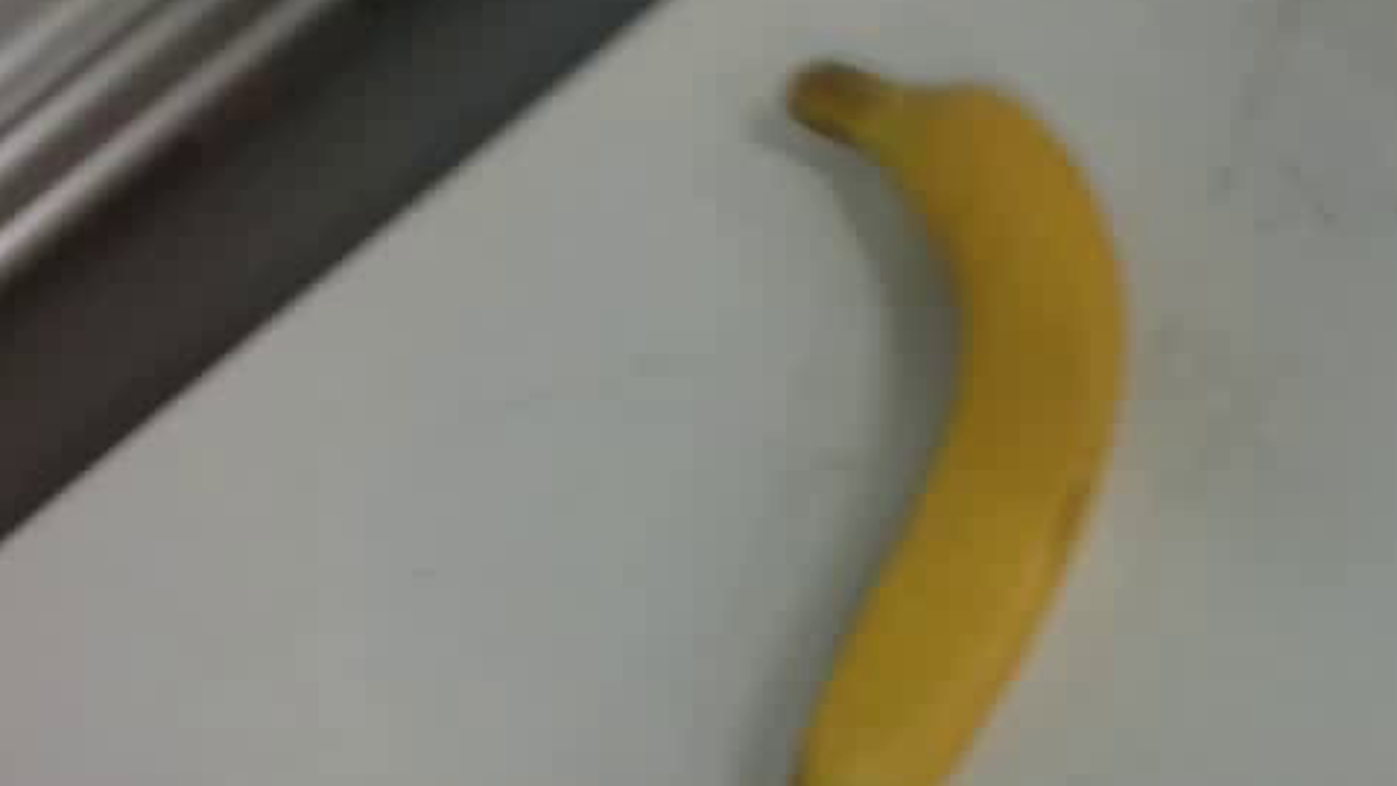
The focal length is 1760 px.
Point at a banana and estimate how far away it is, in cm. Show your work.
Position in the image: (974, 498)
Endpoints: (957, 86), (957, 769)
Apparent size = 769 − 86 = 683 px
Physical size ≈ 15.3 cm
Distance from the camera = focal length × physical size ÷ apparent size = 1760 × 15.3 ÷ 683 = 39.4 cm
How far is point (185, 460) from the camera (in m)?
0.429
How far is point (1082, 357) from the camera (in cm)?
37.8
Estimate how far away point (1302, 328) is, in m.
0.410
